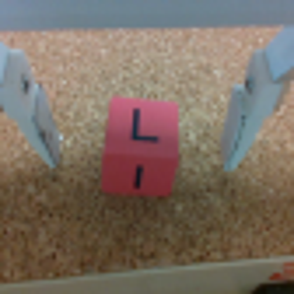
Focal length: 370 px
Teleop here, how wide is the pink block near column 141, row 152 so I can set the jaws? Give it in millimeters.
About 32 mm, judging by the image.
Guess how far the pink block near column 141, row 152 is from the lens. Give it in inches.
It's roughly 6.5 in from the lens.
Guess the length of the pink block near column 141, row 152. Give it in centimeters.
It's 4.7 cm long.
